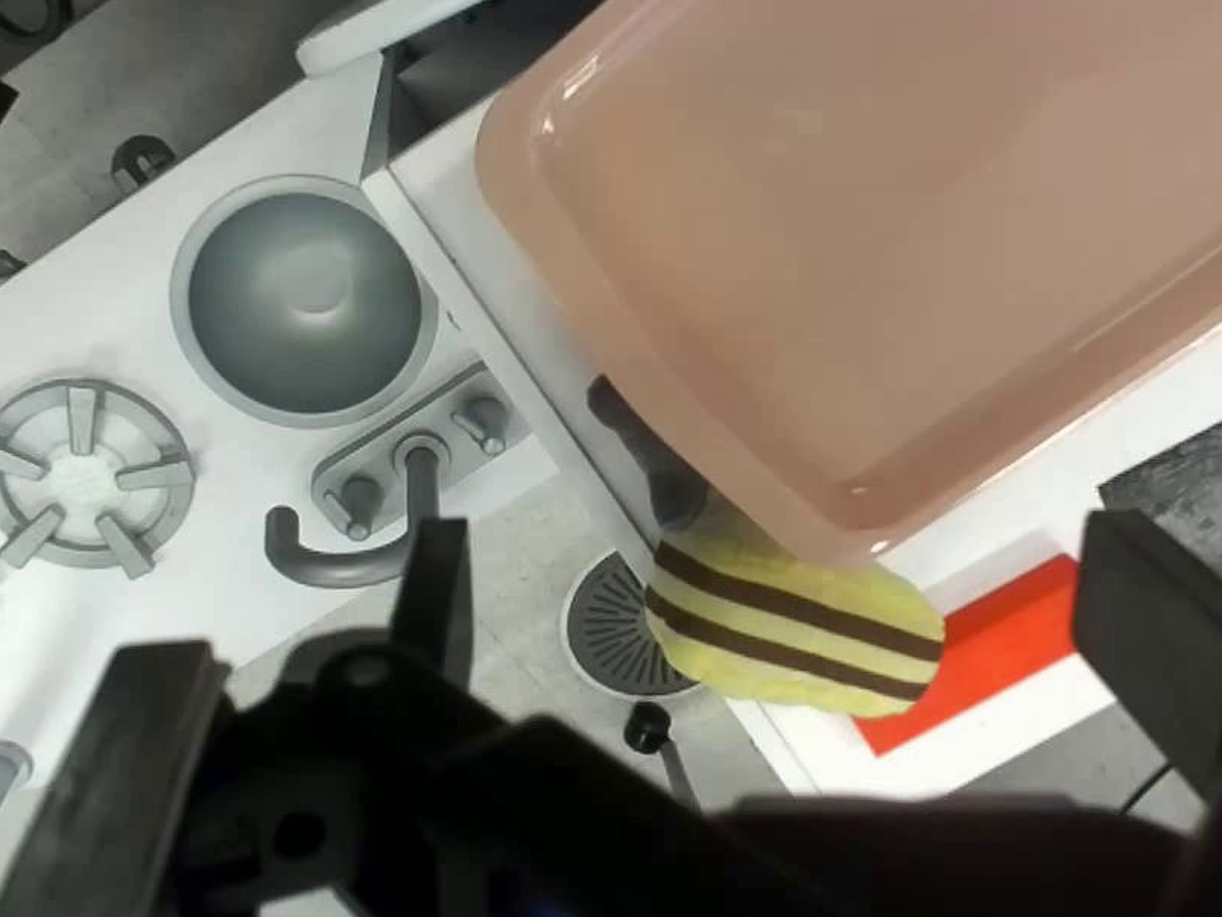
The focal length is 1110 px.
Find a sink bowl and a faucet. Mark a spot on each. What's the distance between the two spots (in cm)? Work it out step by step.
Sink bowl: at (306, 306), depth ~ 71.7 cm
Faucet: at (318, 569), depth ~ 58.6 cm
Gap across the image ~ 15.8 cm
Depth gap = 71.7 - 58.6 = 13.1 cm
Total distance = sqrt(gap across the image**2 + depth gap**2) = sqrt(15.8**2 + 13.1**2) = 20.5 cm
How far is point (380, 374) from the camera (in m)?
0.713
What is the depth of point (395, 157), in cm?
29.8
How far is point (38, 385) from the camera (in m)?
0.687
